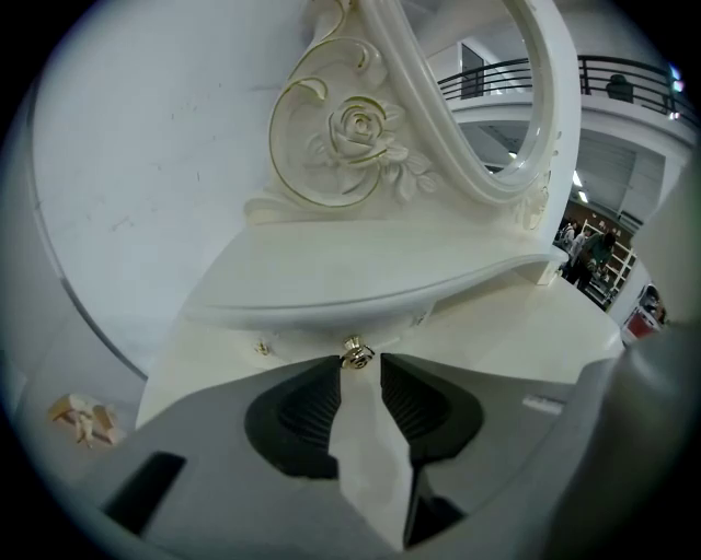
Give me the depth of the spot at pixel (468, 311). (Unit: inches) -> About 8.3 in
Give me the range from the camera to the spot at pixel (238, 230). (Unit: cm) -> About 17.7 cm
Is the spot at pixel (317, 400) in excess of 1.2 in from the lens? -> Yep
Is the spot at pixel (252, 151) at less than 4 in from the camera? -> Nope
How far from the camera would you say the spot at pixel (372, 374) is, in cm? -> About 13.5 cm
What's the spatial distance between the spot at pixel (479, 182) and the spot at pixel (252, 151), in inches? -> About 12.0 in
